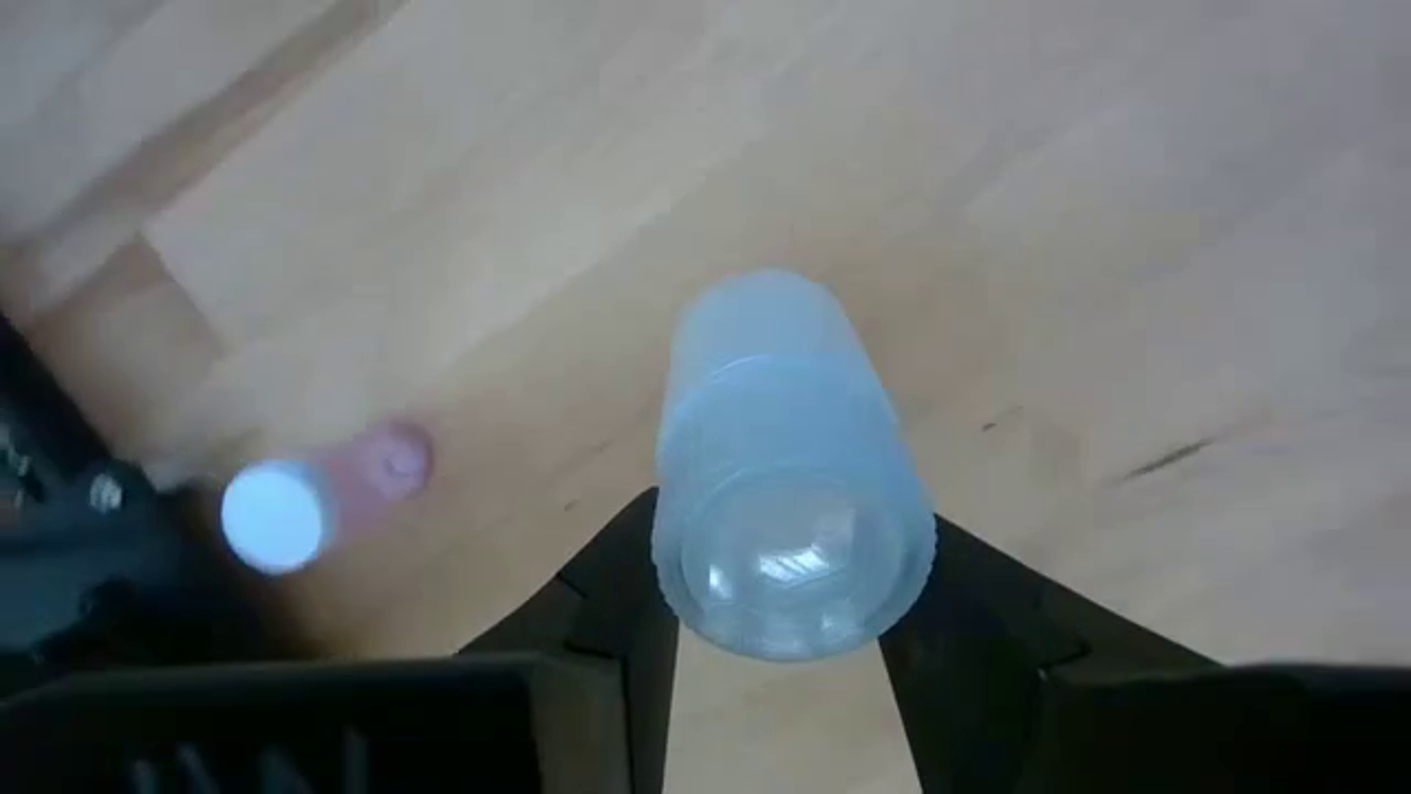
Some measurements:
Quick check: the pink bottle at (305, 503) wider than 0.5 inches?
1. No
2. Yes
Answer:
2.
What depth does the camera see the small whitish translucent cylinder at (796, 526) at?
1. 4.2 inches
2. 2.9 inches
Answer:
2.
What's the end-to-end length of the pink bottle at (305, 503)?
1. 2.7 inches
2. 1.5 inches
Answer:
1.
